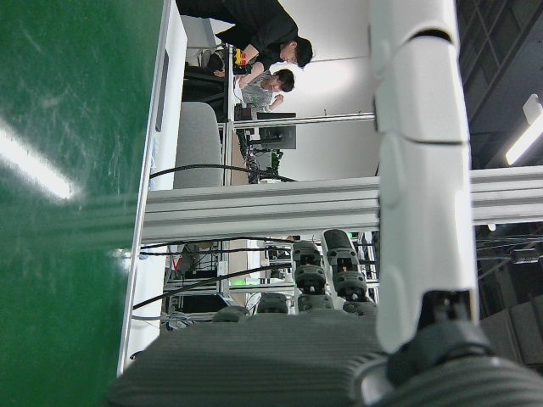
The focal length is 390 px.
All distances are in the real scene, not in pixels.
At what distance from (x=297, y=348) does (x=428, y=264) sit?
0.034 metres

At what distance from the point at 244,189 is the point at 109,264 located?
0.229 meters

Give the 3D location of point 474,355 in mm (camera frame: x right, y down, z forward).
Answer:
(33, 24, 63)

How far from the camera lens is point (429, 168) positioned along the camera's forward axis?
7.1cm

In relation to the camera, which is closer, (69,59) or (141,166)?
(69,59)

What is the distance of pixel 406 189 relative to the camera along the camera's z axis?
7.1 cm

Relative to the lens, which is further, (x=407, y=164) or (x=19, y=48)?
(x=19, y=48)

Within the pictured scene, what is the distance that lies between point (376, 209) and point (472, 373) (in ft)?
1.348

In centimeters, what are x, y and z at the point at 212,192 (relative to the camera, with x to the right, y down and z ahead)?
(-7.3, -1.7, 47.8)

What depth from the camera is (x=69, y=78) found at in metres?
0.228

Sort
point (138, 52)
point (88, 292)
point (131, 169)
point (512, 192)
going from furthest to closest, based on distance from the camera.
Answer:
1. point (512, 192)
2. point (138, 52)
3. point (131, 169)
4. point (88, 292)

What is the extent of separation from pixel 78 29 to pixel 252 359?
0.793ft

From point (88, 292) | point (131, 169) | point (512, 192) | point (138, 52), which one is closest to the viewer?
point (88, 292)

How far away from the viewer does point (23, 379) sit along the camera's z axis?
177 mm

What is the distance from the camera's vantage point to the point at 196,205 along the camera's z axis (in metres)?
0.474

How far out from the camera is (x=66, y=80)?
0.737ft

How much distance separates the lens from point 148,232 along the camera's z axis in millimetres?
470

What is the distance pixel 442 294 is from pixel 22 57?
0.209 meters

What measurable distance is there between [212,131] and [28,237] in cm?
141.0

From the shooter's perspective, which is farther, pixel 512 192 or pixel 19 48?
pixel 512 192

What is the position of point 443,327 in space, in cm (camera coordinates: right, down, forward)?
(2.8, 2.0, 6.5)

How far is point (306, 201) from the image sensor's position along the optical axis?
466mm

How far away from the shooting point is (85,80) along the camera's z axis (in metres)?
0.246
